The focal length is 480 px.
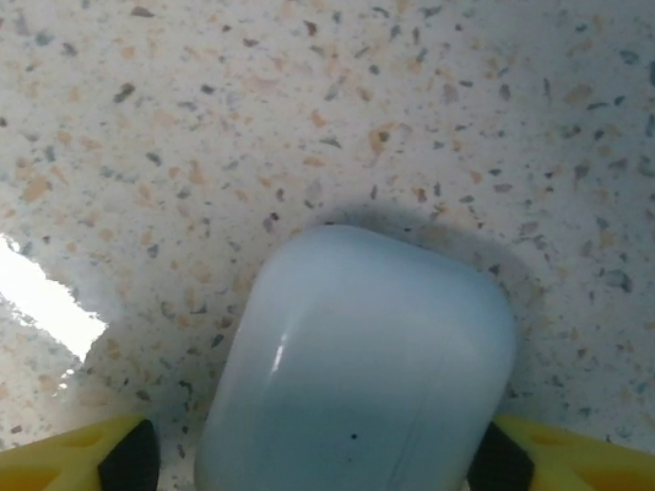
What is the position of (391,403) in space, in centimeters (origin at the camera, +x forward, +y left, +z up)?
(7.5, -1.0, -2.5)

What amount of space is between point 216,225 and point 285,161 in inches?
0.68

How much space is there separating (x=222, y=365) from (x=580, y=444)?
2.46 inches

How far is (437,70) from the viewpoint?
8.9 centimetres

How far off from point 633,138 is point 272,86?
0.067 meters

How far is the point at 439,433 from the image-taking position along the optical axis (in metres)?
0.076

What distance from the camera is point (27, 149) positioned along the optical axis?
86 millimetres

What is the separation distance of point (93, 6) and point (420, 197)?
0.068m

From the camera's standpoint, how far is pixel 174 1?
0.085m

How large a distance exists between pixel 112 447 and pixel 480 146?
82 millimetres

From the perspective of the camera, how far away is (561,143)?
3.58 inches

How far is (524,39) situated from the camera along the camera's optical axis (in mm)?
89

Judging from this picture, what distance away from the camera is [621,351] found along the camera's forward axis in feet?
0.313

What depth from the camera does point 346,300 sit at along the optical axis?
74mm

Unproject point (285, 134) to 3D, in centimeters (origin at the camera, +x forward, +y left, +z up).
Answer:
(8.8, 0.8, 2.0)

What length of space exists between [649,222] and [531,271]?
2.4 cm

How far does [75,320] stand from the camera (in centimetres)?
8.9

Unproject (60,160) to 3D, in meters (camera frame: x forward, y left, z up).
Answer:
(0.086, 0.049, 0.016)
